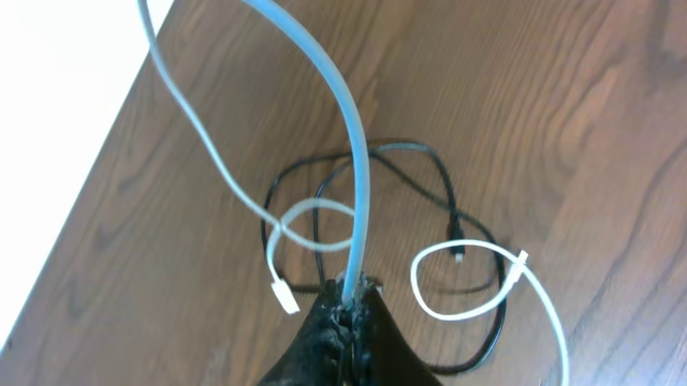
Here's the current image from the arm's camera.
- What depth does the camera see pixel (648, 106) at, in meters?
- 0.273 meters
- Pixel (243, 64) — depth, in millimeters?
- 424 millimeters
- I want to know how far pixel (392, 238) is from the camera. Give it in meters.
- 0.321 meters
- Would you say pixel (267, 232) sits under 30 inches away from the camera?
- yes
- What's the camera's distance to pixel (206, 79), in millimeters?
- 440 millimeters
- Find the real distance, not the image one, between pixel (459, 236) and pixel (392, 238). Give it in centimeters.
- 5.9 centimeters
